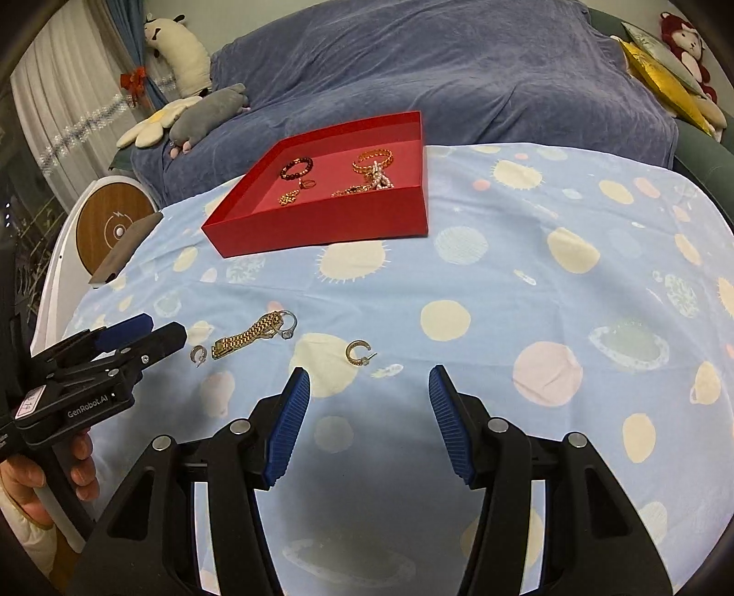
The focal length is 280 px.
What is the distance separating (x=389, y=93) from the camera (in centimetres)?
67.1

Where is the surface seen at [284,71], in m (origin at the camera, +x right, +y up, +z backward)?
(-0.394, 1.078, -0.982)

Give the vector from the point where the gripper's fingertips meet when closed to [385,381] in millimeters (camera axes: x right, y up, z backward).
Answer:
(10, -16, -41)

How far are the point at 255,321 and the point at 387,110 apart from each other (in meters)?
0.728

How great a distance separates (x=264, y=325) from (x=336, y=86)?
1.090 m

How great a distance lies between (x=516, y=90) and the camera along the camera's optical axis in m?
0.566

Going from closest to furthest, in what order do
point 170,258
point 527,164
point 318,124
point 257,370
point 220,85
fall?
point 257,370
point 527,164
point 170,258
point 318,124
point 220,85

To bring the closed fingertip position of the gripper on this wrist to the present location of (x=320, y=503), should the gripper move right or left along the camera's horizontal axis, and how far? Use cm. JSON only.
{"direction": "left", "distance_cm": 2.8}

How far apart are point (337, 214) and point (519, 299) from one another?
0.531ft

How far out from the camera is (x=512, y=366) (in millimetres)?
154

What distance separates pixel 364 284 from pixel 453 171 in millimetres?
188

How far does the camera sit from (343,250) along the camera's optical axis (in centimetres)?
25.6

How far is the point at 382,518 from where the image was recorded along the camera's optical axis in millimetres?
117

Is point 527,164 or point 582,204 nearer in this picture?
point 582,204

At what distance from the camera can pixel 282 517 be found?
0.408 ft

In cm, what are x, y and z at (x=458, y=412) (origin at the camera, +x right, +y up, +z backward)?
(3.1, -3.9, -8.7)

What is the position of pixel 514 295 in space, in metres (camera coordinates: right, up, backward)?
(0.106, 0.001, -0.185)

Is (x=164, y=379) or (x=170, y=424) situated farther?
(x=164, y=379)

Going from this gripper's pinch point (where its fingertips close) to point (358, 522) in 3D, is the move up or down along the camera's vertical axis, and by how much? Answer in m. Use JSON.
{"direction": "down", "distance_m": 0.086}

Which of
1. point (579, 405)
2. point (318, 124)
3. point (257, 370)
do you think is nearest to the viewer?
point (579, 405)

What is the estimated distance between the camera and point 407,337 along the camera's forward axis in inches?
7.35

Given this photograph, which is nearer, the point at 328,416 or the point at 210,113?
the point at 328,416

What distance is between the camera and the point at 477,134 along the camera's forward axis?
0.648 metres

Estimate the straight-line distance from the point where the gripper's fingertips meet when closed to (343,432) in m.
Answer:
0.053

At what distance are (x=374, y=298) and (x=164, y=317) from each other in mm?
244

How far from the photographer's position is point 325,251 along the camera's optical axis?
262 mm

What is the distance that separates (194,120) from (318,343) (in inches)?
50.25
